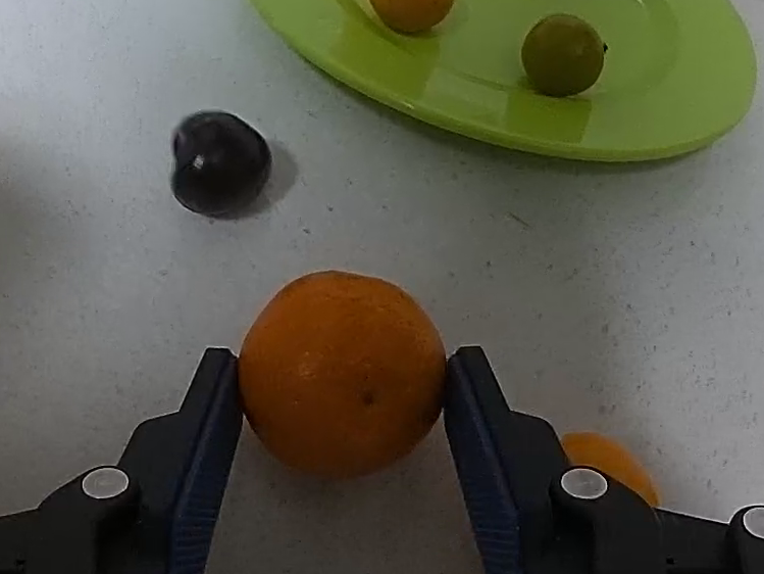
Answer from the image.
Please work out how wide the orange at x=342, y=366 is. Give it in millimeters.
38 millimeters

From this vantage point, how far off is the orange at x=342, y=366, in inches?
4.1 inches

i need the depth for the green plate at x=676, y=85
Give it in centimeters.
20.5 centimeters

